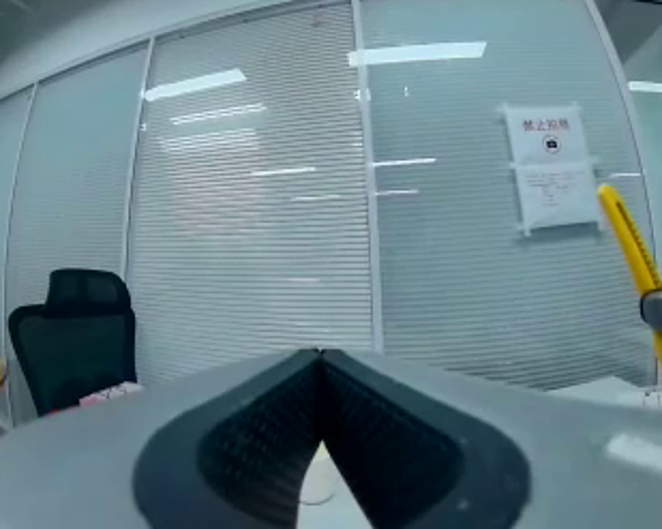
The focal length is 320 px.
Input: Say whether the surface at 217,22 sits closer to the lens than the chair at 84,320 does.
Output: No
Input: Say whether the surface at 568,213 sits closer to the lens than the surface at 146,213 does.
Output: Yes
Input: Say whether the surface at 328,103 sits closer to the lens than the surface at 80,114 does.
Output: Yes
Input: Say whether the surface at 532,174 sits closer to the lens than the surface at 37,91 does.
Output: Yes
